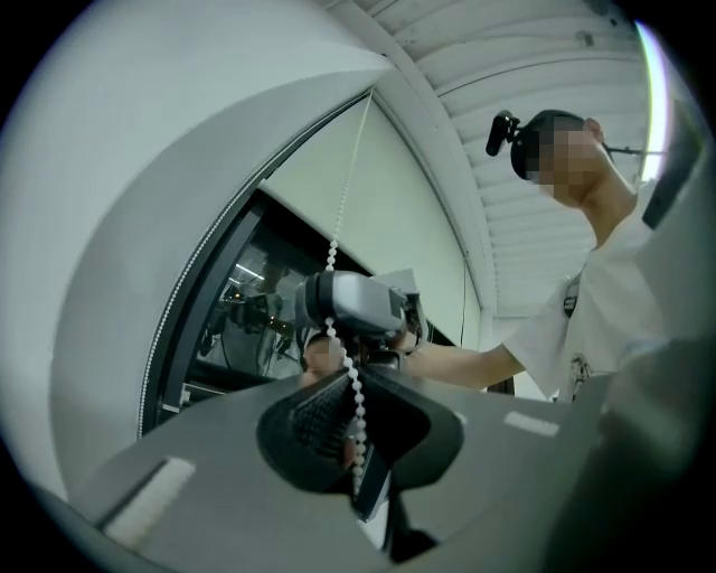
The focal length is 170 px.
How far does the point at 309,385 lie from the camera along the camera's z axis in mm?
72

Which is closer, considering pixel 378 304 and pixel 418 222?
pixel 378 304

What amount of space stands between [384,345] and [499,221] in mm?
2020

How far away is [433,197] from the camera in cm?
104.5

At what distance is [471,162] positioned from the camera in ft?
3.351

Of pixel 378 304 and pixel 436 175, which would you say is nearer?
pixel 378 304

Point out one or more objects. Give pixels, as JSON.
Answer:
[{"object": "white bead chain", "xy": [348, 366]}]

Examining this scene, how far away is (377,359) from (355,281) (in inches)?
3.99

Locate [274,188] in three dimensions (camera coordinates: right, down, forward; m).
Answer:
(-0.154, -0.183, 0.278)

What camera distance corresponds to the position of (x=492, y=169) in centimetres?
98.5

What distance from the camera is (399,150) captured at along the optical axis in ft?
2.476

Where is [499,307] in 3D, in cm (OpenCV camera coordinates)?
(281.8, 43.9, 271.3)

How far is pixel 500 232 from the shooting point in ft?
4.824

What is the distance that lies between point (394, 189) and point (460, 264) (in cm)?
114.4

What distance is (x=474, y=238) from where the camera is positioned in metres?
1.412

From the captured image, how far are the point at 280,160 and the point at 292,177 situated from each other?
51 millimetres

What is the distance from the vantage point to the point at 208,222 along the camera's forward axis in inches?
8.28

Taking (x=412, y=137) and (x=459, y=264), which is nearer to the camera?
(x=412, y=137)
